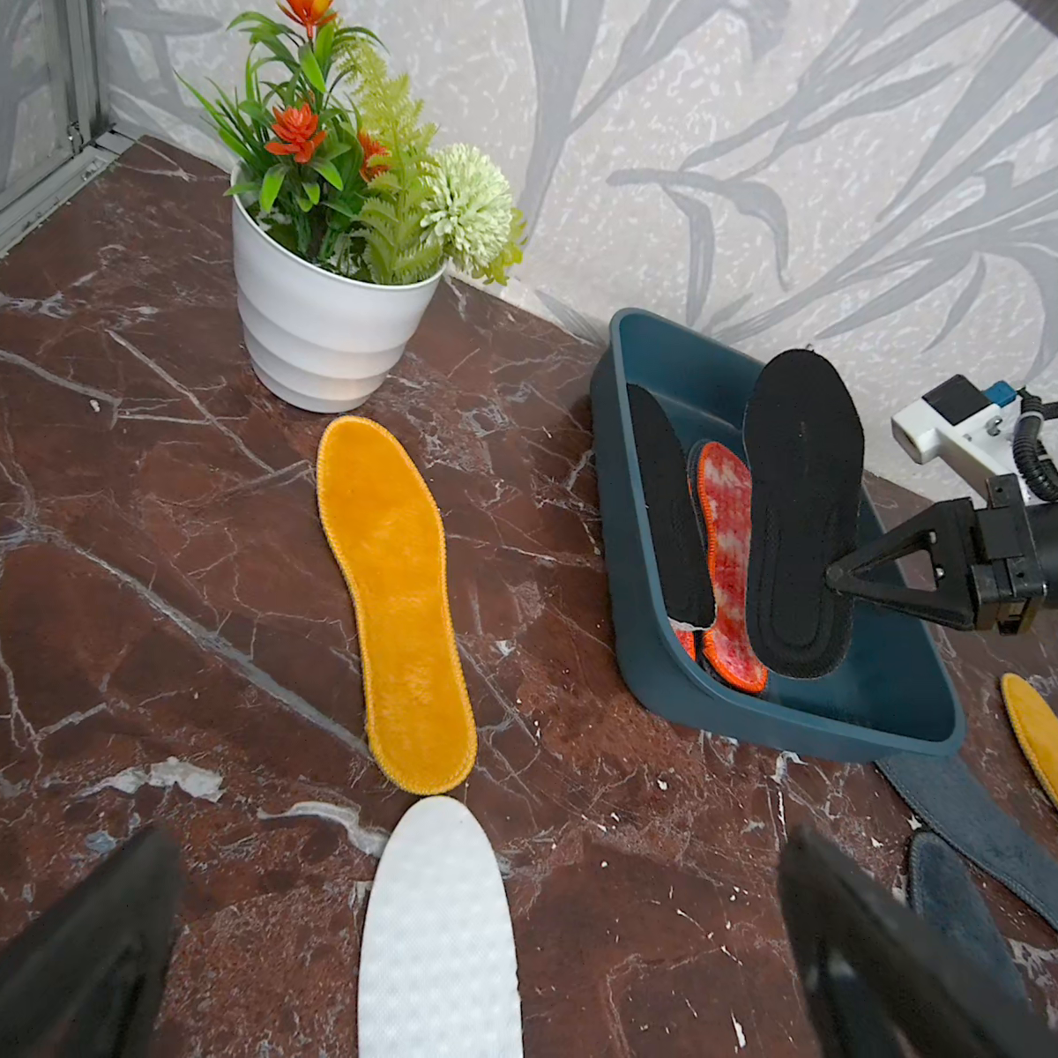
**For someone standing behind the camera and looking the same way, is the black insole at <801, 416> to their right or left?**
right

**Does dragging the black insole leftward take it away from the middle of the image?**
no

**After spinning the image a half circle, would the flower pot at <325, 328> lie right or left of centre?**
right

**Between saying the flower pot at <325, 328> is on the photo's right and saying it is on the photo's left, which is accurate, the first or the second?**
the second

